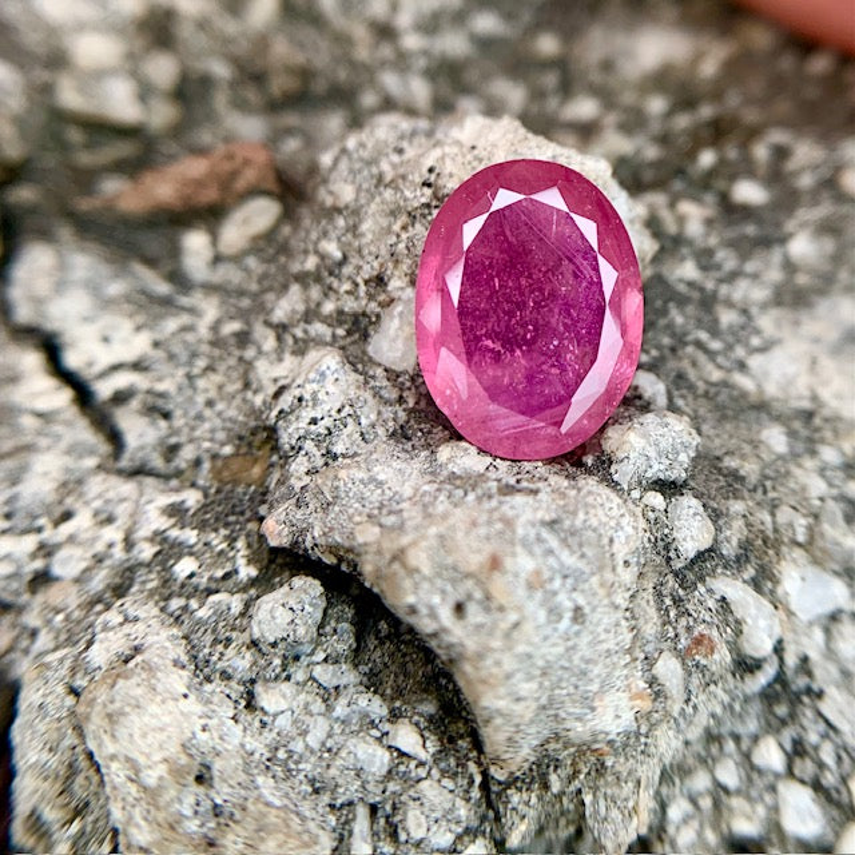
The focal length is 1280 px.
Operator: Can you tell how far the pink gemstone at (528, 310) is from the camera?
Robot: The pink gemstone at (528, 310) sits about 5.0 centimeters away.
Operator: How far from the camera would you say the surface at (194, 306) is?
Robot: Approximately 5.9 centimeters.
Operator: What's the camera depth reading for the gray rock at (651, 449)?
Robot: Looks like 5.1 centimeters.
